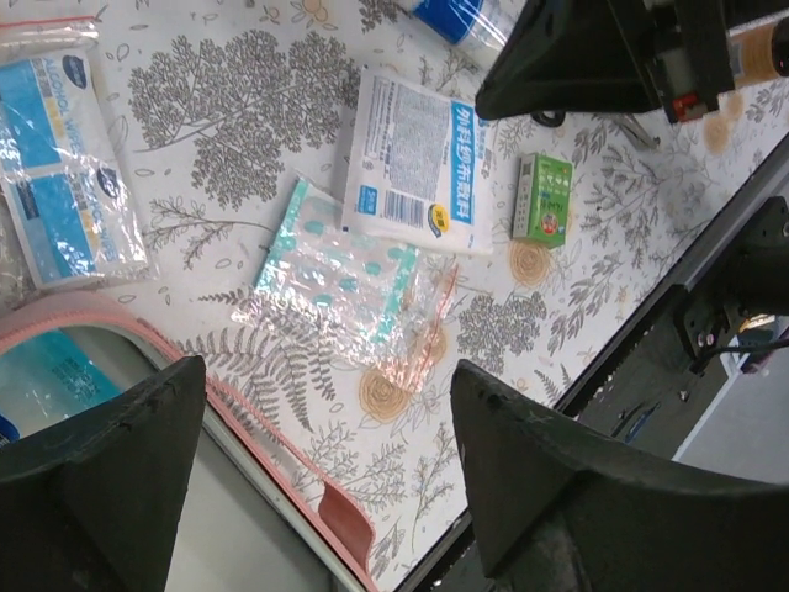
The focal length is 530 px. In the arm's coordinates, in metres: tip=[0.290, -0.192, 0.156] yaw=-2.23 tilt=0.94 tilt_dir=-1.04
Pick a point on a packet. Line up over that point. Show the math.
Packet: at (418, 200)
Going straight down, the gripper lands at: (201, 331)
Error right in the picture: about 0.123 m
Error up in the picture: about 0.074 m
Picture right, in the arm's axes = (cos(yaw), sin(yaw)) = (cos(-2.23), sin(-2.23)) = (-0.612, -0.790)
Picture up, in the arm's axes = (-sin(yaw), cos(yaw)) = (0.790, -0.612)
Move = error right * picture right + error up * picture up = 0.123 * (-0.612, -0.790) + 0.074 * (0.790, -0.612) = (-0.017, -0.142) m
Target = tip + move = (0.290, -0.192) + (-0.017, -0.142) = (0.273, -0.334) m
Distance to move = sqrt((-0.017)^2 + (-0.142)^2) = 0.143 m
Already lined up (within 0.02 m)? 0.143 >= 0.02, so no
